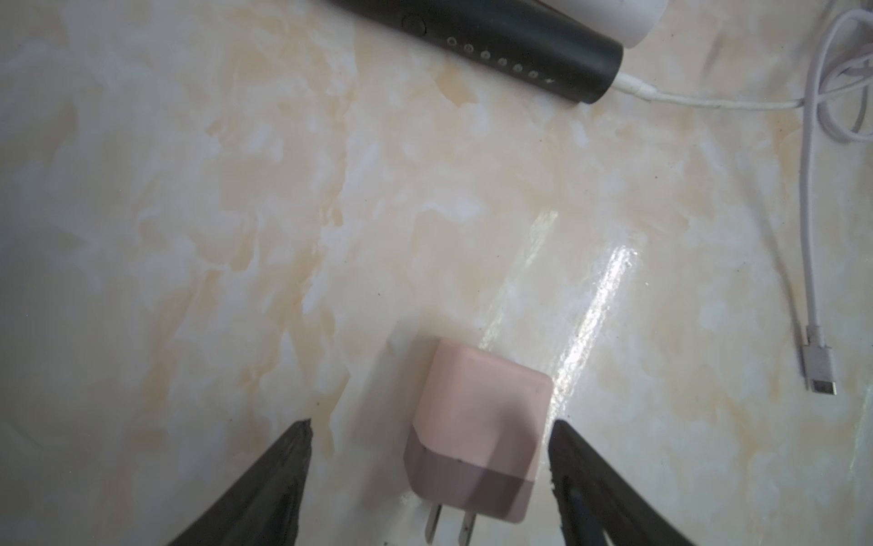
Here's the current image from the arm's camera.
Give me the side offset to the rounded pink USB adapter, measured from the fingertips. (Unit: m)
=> 0.012m right
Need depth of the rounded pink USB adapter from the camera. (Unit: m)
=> 0.097m
